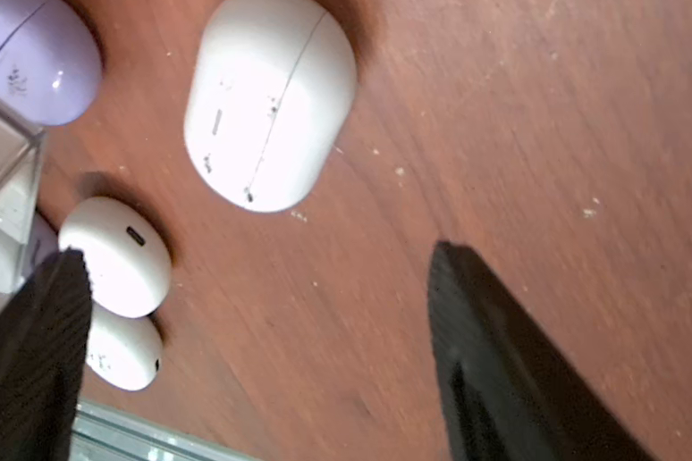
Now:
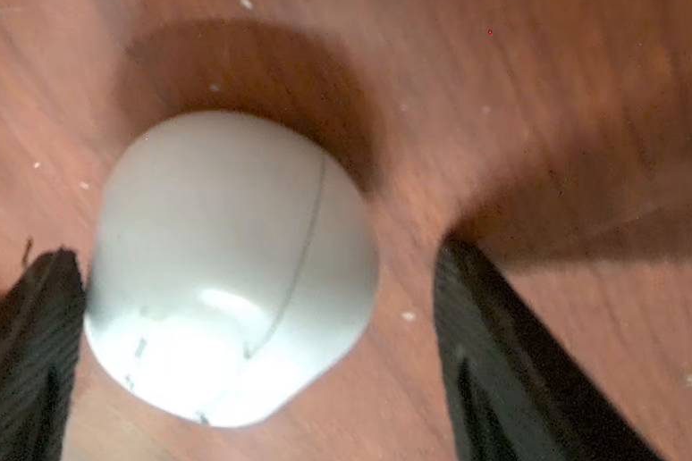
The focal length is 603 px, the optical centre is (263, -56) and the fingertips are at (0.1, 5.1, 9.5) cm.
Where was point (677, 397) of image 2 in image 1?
[583, 234]
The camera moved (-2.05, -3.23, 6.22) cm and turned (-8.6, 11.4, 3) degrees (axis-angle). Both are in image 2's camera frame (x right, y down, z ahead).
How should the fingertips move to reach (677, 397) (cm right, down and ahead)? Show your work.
Match in image 1: (583, 234)
Lens distortion: small
Without the rotation = (583, 234) rotated by (8.6, -11.4, -3) degrees = (440, 100)
Parallax in y = 100 - 397 = -297 px
Pixels from centre = 100 - (-56) = 156 px
Depth = (focal length * move down - pixels from centre * move ahead) / parallax = (603 * (-3.23) - 156 * 6.22) / (-297) = (-1947.69 - 970.32) / (-297) = -2918.01 / (-297) = 9.8 cm
Right of the camera ≈ 6.8 cm
Down from the camera ≈ 6.9 cm
From the fingertips = (right, down, depth) - fingertips = (6.8, 6.9, 9.8) - (0.1, 5.1, 9.5) = (6.7, 1.8, 0.3) cm
Would closing now pinch that exact spot? no
